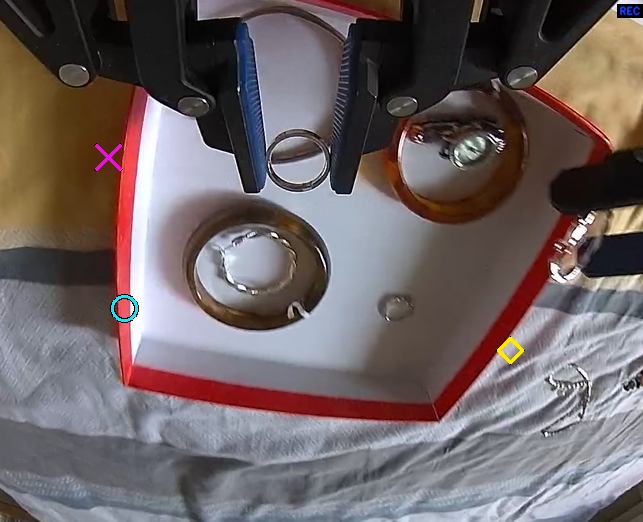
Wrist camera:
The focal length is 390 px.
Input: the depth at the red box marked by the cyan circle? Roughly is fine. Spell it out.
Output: seventeen centimetres
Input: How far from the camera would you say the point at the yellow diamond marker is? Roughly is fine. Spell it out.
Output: twenty-seven centimetres
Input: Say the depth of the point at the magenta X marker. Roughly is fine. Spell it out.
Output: fifteen centimetres
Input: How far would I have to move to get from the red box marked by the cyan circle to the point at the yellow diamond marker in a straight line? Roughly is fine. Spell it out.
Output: twenty-six centimetres
